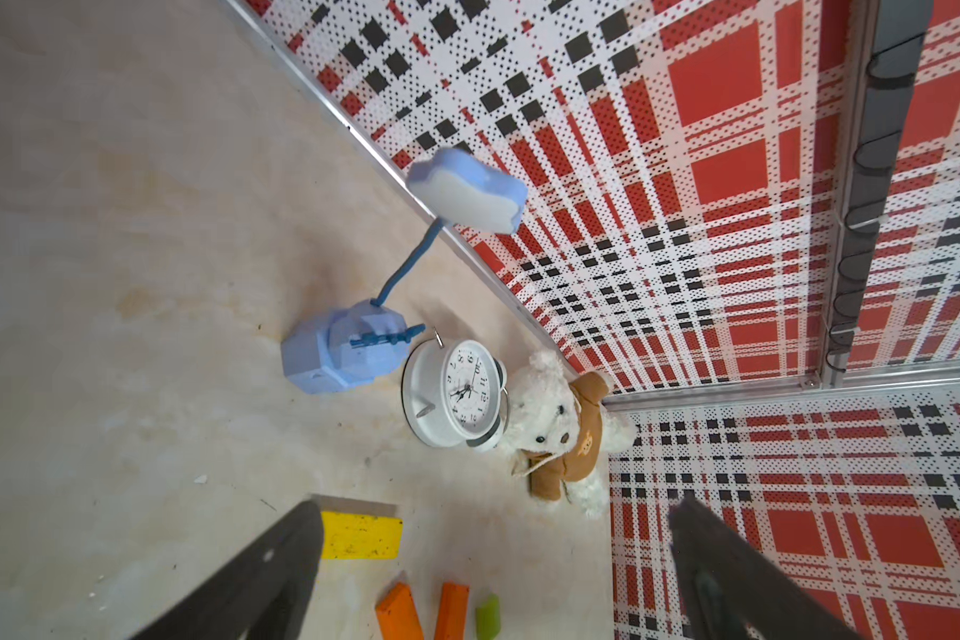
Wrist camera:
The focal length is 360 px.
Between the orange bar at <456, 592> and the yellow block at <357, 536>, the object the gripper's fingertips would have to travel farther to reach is the orange bar.
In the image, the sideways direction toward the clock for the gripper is left.
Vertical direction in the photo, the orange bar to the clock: up.
